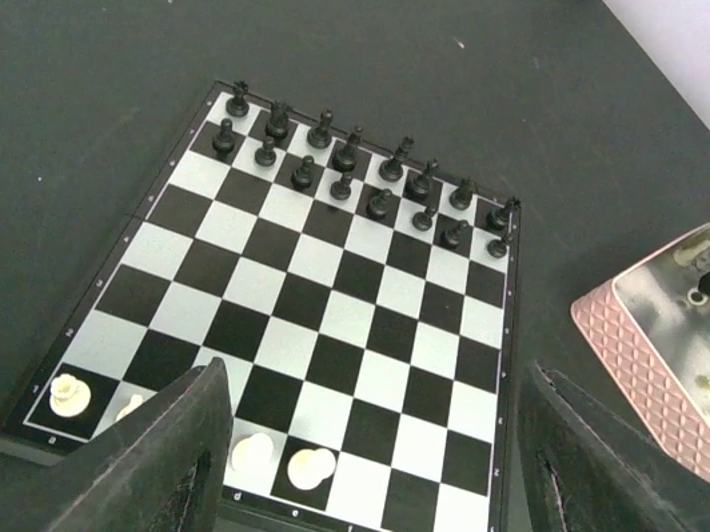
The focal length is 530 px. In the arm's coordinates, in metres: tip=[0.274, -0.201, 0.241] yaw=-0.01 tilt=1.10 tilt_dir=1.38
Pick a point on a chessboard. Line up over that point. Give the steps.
Chessboard: at (351, 298)
Where the gripper would land: (233, 515)
Offset right in the image: about 0.056 m
Offset up in the image: about 0.130 m
Image right, in the arm's axes = (cos(yaw), sin(yaw)) = (cos(-0.01), sin(-0.01)) = (1.000, -0.010)
Image up, in the arm's axes = (-sin(yaw), cos(yaw)) = (0.010, 1.000)
Move = offset right * image right + offset up * image up = 0.056 * (1.000, -0.010) + 0.130 * (0.010, 1.000) = (0.057, 0.129) m
New position = tip + move = (0.274, -0.201) + (0.057, 0.129) = (0.331, -0.072) m
Length of the move = sqrt(0.057^2 + 0.129^2) = 0.141 m
Lined up before the move (within 0.02 m)? 0.141 >= 0.02, so no
